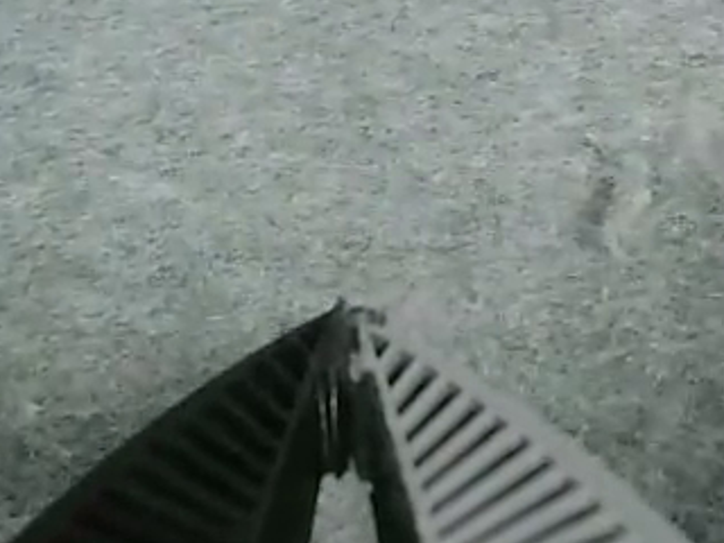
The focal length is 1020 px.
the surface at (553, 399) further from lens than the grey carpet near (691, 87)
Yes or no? no
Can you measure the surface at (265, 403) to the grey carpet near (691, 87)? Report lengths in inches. 9.8 inches
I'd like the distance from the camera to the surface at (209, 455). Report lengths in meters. 0.107 meters
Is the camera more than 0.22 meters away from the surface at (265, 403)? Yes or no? no
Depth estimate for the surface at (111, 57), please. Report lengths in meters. 0.349 meters
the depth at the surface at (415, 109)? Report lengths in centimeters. 32.1 centimeters
